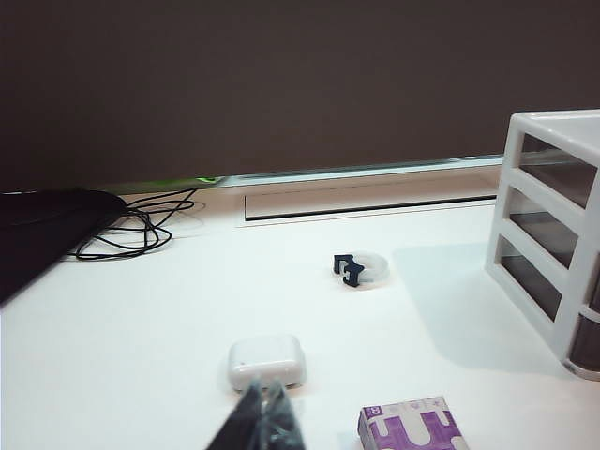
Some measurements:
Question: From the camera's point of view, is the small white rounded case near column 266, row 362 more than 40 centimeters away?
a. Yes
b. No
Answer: b

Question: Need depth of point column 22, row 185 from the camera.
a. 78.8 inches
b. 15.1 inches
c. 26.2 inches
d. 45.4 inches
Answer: c

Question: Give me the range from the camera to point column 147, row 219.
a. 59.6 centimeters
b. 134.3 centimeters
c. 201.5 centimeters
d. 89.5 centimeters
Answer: a

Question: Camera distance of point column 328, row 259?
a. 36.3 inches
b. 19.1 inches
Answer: b

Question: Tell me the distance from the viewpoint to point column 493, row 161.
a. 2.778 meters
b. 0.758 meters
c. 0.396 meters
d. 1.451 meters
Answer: b

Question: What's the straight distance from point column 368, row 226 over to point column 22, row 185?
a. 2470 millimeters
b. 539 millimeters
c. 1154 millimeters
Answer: b

